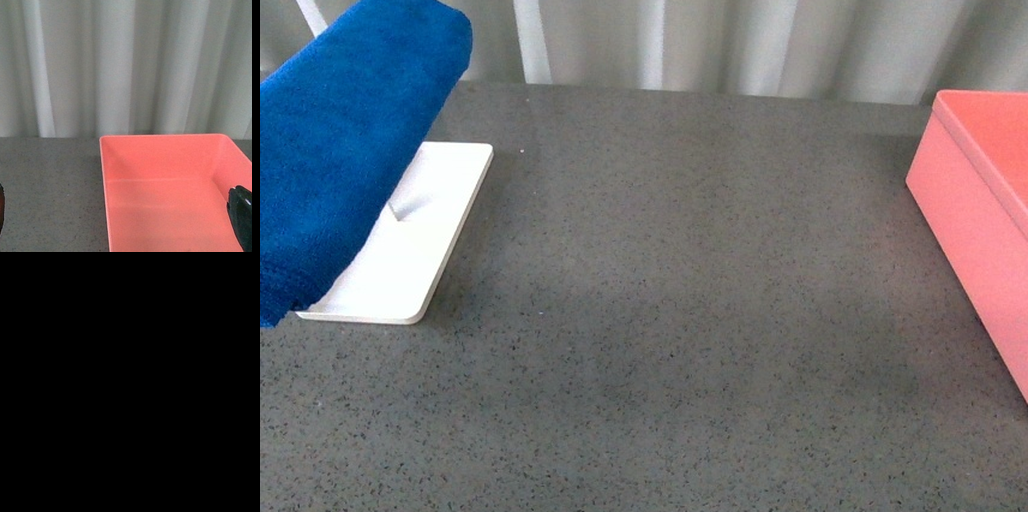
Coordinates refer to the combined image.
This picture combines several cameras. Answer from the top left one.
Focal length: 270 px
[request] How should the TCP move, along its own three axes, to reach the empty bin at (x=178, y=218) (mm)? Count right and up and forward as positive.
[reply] 145, -295, 255
